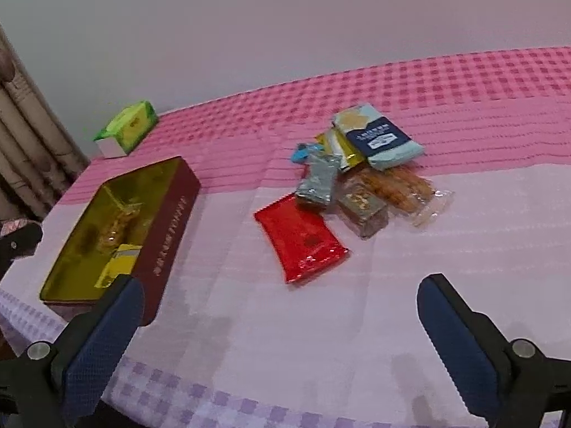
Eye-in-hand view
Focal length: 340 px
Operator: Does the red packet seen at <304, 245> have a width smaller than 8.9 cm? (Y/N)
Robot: Y
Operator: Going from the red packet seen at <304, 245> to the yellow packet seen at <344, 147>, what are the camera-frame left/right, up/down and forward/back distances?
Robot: 5.2 cm right, 9.8 cm up, 7.9 cm forward
